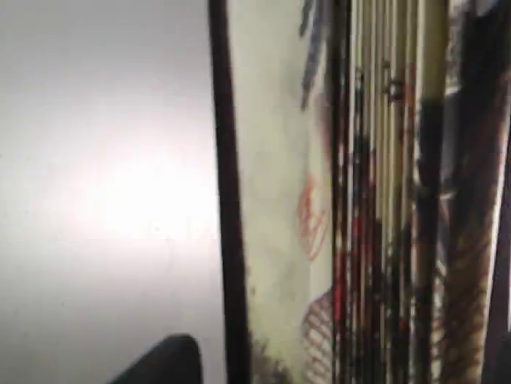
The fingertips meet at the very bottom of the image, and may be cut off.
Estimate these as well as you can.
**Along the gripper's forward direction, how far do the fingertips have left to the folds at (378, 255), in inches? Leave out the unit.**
1.2

